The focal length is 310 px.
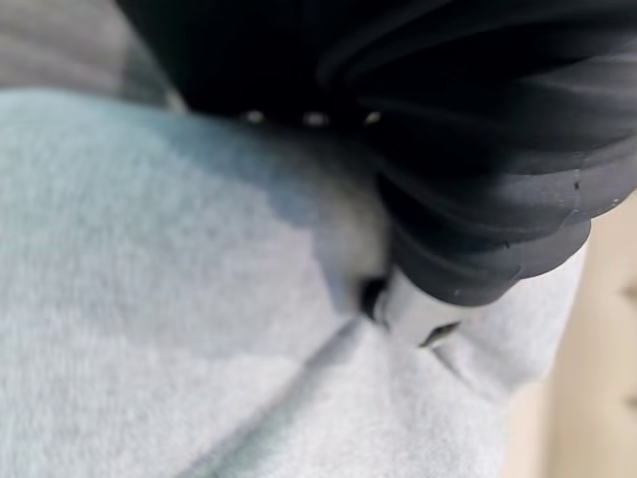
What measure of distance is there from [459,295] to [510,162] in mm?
29

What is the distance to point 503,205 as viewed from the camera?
0.060 meters

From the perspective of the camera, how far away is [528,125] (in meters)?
0.052

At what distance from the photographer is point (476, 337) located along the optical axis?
102 millimetres

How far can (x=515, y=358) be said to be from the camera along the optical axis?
0.105 meters

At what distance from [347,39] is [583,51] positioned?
3.7 cm

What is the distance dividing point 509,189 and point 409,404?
73mm

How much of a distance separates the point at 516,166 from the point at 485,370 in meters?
0.078

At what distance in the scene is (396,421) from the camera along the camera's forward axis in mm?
98

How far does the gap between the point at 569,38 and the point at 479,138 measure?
18 mm

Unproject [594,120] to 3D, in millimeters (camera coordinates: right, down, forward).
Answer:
(43, -22, 50)

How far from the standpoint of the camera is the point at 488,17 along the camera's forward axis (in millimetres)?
45

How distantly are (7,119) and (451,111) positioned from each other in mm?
115

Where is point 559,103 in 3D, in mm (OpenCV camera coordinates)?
(37, -25, 50)

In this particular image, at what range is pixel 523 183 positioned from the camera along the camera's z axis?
0.199 feet

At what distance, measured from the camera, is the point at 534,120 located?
5.2 cm

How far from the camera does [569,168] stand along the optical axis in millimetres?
59

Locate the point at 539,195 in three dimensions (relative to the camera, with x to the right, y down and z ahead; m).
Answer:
(0.041, -0.012, 0.060)
